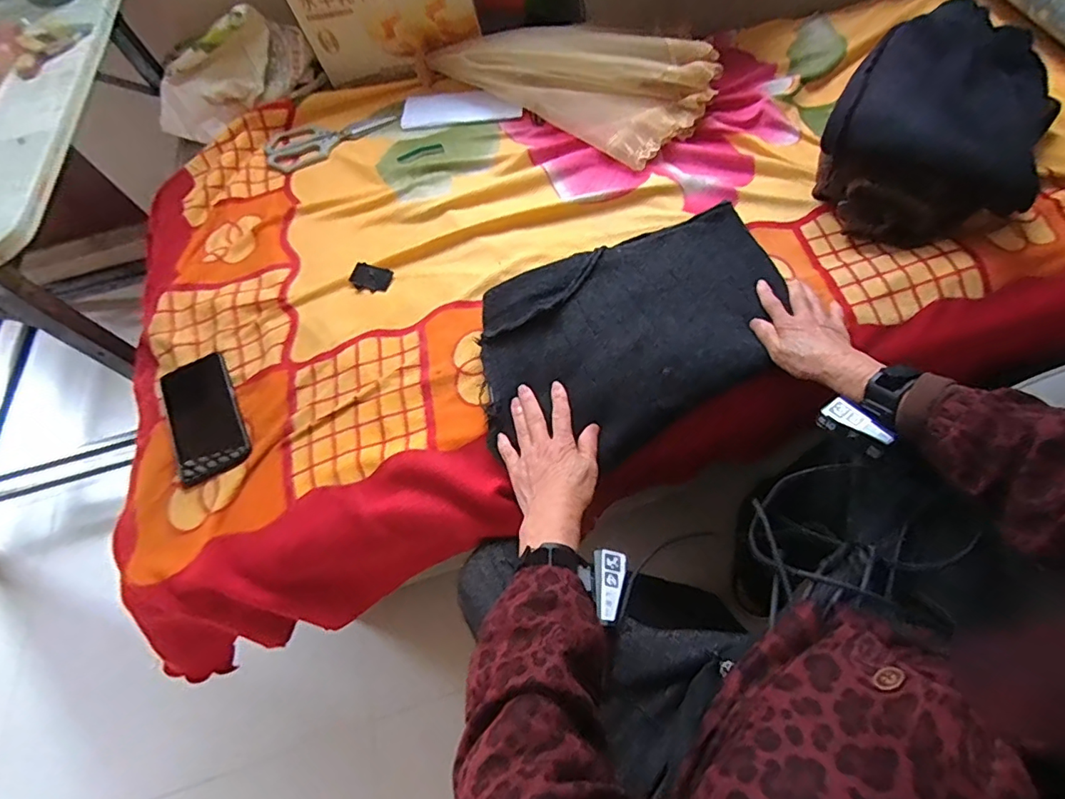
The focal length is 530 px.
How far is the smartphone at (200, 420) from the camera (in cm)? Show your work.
Edges: (184, 365), (219, 475)
Physical size across the line of sight ≈ 14.3 cm
Apparent size = √((219 - 184)² + (475 - 365)²) = 115 px
Depth = focal length · physical size / apparent size = 530 · 14.3 / 115 = 65.9 cm
